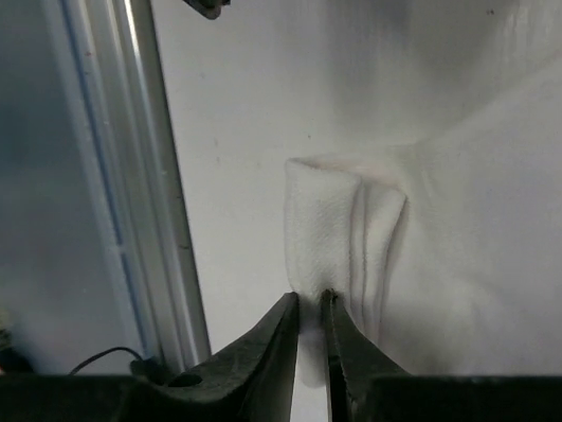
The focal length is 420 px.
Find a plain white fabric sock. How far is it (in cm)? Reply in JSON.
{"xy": [343, 214], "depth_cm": 13.6}
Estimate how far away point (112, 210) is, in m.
0.27
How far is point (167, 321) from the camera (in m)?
0.27
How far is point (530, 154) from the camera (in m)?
0.11
